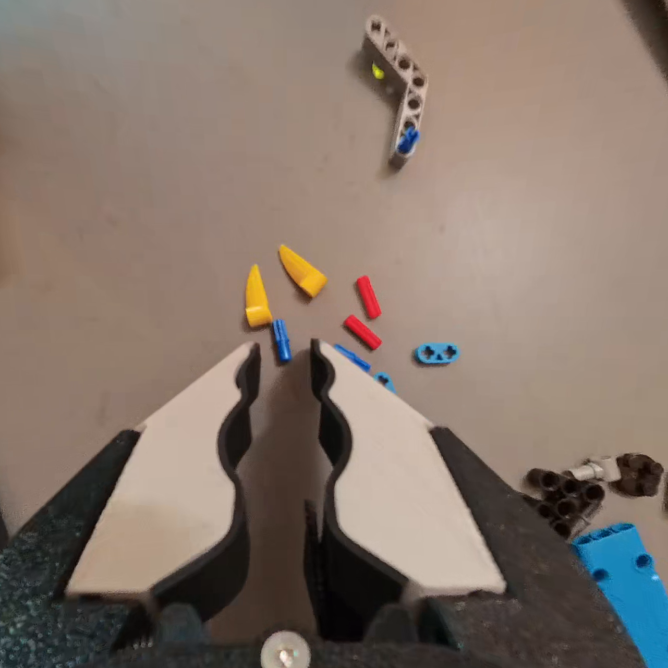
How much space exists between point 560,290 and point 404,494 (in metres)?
0.128

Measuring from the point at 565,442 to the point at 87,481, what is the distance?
0.531 feet

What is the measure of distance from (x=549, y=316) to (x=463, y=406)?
48mm

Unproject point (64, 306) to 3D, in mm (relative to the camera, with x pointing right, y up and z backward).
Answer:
(-104, 9, -154)

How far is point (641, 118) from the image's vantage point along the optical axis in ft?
0.614

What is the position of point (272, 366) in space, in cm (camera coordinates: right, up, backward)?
(-2.4, -1.4, -15.8)

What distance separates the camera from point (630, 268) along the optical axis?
0.177 metres

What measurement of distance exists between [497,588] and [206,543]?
46 mm

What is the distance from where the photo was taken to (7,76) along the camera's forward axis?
16.7 centimetres

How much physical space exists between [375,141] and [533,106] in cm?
6.2

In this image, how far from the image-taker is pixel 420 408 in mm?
161

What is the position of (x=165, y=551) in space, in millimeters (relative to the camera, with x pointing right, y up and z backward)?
(-27, -36, -61)

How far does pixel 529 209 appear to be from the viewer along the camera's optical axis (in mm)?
178

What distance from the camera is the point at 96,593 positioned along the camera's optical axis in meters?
0.054

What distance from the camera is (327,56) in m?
0.181

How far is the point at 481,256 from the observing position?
173 mm

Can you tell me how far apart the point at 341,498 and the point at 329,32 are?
182 mm

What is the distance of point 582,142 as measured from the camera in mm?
184
